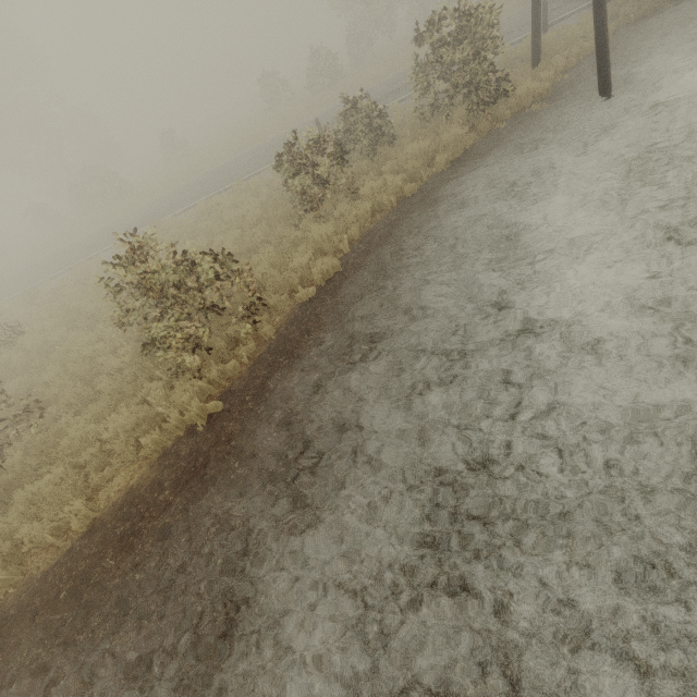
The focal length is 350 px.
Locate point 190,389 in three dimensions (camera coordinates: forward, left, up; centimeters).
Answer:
(629, 286, -74)

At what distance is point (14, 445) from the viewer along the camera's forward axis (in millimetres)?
7078

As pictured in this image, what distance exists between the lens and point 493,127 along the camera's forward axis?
10.2 meters

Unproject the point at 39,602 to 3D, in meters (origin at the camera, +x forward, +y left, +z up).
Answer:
(4.79, 4.24, -3.49)

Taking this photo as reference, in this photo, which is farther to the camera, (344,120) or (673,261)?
(344,120)

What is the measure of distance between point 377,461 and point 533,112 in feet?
36.2

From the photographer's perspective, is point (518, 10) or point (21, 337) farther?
point (518, 10)

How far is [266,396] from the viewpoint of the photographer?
5.94 meters

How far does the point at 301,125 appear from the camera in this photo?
67.9 feet

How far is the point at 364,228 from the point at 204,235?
7.42 m

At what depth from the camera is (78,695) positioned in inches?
149

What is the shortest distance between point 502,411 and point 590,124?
8.28 meters

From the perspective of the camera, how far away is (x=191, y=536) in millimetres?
4621

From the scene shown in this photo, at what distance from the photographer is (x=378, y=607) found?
3.36m

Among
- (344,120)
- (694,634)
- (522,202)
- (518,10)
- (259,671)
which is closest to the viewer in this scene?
(694,634)

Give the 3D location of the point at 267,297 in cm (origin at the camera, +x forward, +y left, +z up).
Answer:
(757, 176, 110)

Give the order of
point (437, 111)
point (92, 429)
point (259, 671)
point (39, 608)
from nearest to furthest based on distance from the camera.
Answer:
point (259, 671) < point (39, 608) < point (92, 429) < point (437, 111)

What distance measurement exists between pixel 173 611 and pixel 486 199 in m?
8.93

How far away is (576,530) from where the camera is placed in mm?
3219

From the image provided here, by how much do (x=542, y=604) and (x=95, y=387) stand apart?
9.30m

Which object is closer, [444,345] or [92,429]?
[444,345]

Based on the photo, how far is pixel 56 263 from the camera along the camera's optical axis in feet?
67.1

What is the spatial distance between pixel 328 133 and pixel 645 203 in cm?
676
